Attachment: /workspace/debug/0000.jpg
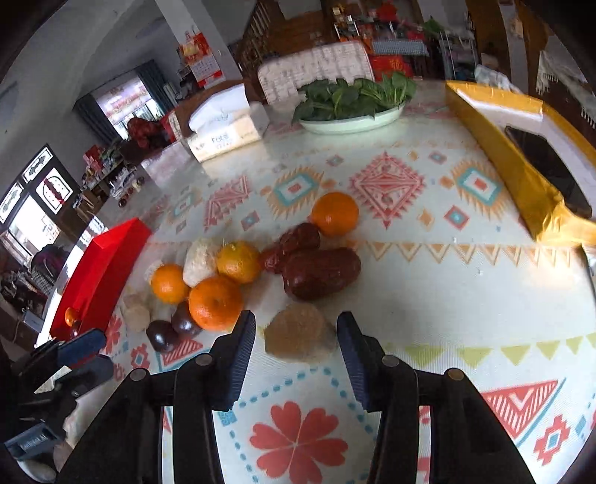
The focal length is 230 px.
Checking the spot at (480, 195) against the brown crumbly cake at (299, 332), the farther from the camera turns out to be the spot at (480, 195).
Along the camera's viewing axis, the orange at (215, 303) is 0.134 meters out.
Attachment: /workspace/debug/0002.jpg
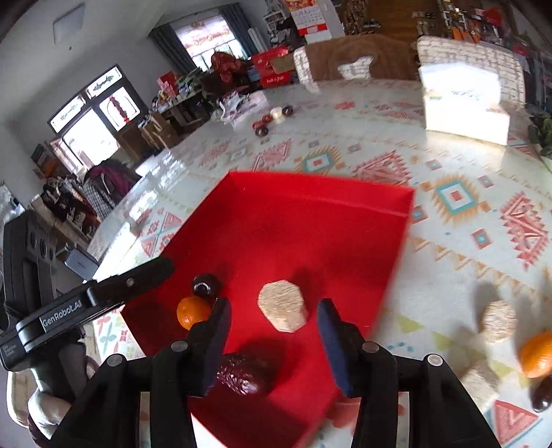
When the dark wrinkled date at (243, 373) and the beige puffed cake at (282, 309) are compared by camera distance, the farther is the beige puffed cake.
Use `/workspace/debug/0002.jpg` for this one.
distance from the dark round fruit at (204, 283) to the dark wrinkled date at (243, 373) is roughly 0.097 meters
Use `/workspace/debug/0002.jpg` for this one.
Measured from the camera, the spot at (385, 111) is 0.342 meters away.
